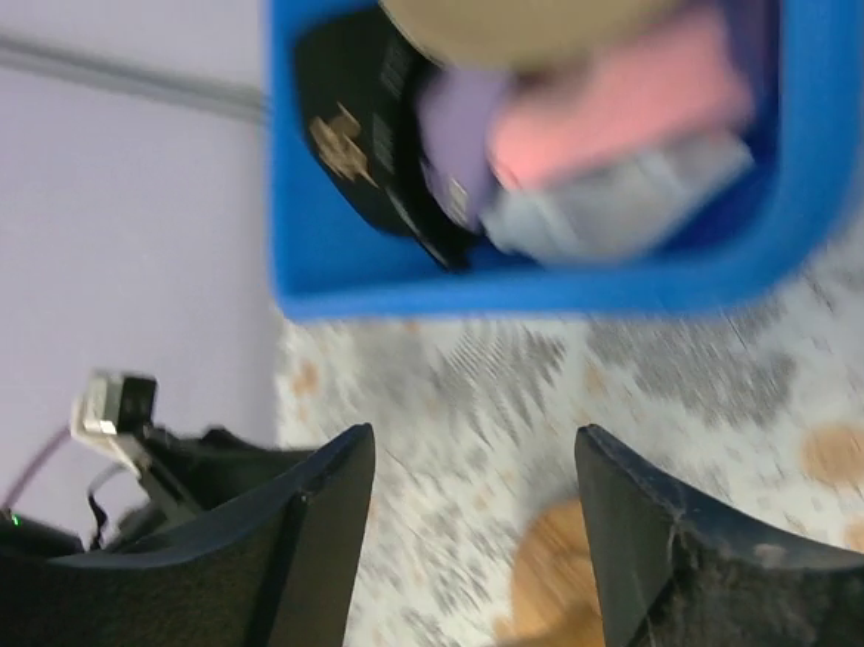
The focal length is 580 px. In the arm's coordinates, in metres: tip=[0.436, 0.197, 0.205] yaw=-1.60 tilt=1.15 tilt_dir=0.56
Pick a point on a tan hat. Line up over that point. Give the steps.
Tan hat: at (467, 33)
Going straight down, the gripper lands at: (800, 396)
Gap right in the image ≈ -0.043 m
Gap up in the image ≈ 0.131 m
Image right, in the arm's axes = (cos(yaw), sin(yaw)) = (cos(-1.60), sin(-1.60)) = (-0.029, -1.000)
Image up, in the arm's axes = (-sin(yaw), cos(yaw)) = (1.000, -0.029)
Move = gap right * image right + gap up * image up = -0.043 * (-0.029, -1.000) + 0.131 * (1.000, -0.029) = (0.132, 0.039) m
Target = tip + move = (0.436, 0.197) + (0.132, 0.039) = (0.568, 0.236) m
Distance to move = sqrt(0.132^2 + 0.039^2) = 0.138 m
Lined up before moving (within 0.02 m)? 0.138 >= 0.02, so no
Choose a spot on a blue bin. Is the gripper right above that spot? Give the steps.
Blue bin: at (336, 269)
Going straight down, the gripper lands at: (800, 396)
Gap right in the image ≈ -0.297 m
Gap up in the image ≈ 0.083 m
Image right, in the arm's axes = (cos(yaw), sin(yaw)) = (cos(-1.60), sin(-1.60)) = (-0.029, -1.000)
Image up, in the arm's axes = (-sin(yaw), cos(yaw)) = (1.000, -0.029)
Move = gap right * image right + gap up * image up = -0.297 * (-0.029, -1.000) + 0.083 * (1.000, -0.029) = (0.092, 0.295) m
Target = tip + move = (0.436, 0.197) + (0.092, 0.295) = (0.528, 0.492) m
Distance to move = sqrt(0.092^2 + 0.295^2) = 0.309 m
Lined up (within 0.02 m)? 0.309 >= 0.02, so no
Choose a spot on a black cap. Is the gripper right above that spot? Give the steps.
Black cap: at (359, 73)
Going straight down, the gripper lands at: (800, 396)
Gap right in the image ≈ -0.191 m
Gap up in the image ≈ 0.184 m
Image right, in the arm's axes = (cos(yaw), sin(yaw)) = (cos(-1.60), sin(-1.60)) = (-0.029, -1.000)
Image up, in the arm's axes = (-sin(yaw), cos(yaw)) = (1.000, -0.029)
Move = gap right * image right + gap up * image up = -0.191 * (-0.029, -1.000) + 0.184 * (1.000, -0.029) = (0.190, 0.186) m
Target = tip + move = (0.436, 0.197) + (0.190, 0.186) = (0.626, 0.383) m
Distance to move = sqrt(0.190^2 + 0.186^2) = 0.266 m
Lined up (within 0.02 m)? 0.266 >= 0.02, so no
